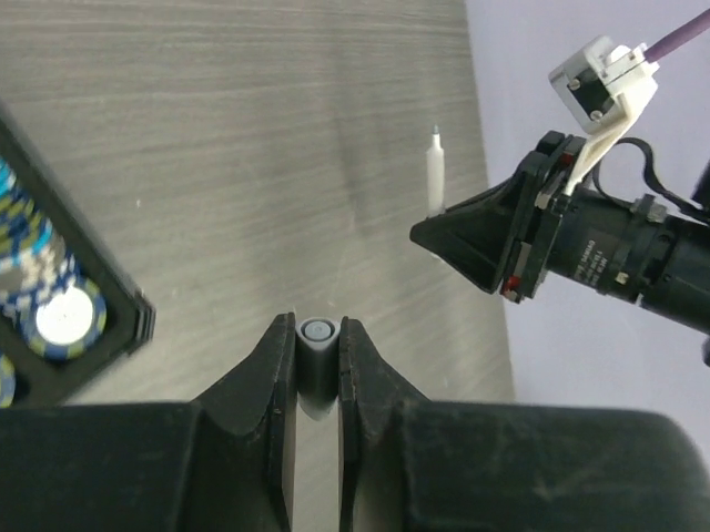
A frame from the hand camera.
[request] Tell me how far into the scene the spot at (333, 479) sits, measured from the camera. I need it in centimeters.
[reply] 42.3cm
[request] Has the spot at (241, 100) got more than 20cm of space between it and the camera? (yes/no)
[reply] yes
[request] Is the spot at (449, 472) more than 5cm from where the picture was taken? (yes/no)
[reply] no
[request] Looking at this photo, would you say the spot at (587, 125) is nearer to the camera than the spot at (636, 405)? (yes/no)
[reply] yes
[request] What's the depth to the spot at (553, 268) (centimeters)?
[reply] 30.5cm
